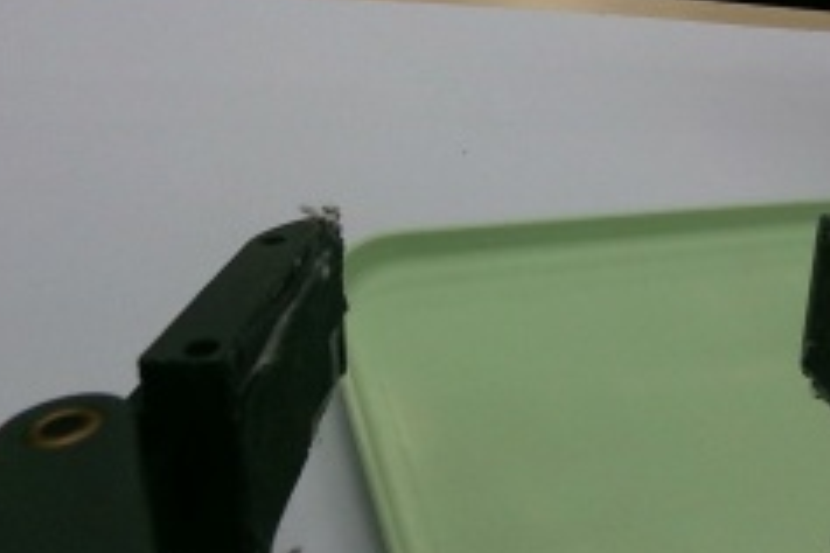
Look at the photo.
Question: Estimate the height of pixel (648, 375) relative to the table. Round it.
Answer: 0cm

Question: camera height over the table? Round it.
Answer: 19cm

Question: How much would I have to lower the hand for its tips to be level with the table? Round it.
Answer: 12cm

